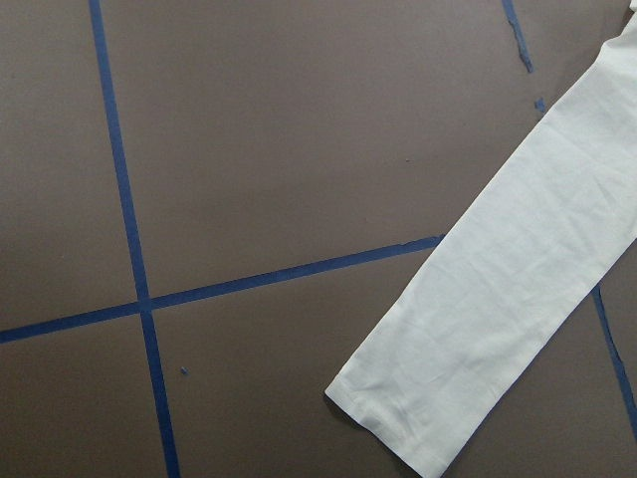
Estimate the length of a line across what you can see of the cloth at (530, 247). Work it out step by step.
Real size ≈ 13.2 cm
Edge pixels: (474, 201), (586, 293)
Size in pixels = sqrt((586 - 474)^2 + (293 - 201)^2) = 145 px
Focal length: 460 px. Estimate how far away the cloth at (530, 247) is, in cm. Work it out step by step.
Depth = focal length * real size / size in pixels = 460 * 13.2 / 145 = 41.9 cm
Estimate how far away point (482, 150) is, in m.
0.442
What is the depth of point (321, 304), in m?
0.408
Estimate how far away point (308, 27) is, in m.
0.450
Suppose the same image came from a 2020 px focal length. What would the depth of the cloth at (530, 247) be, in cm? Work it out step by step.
Depth = focal length * real size / size in pixels = 2020 * 13.2 / 145 = 183.9 cm
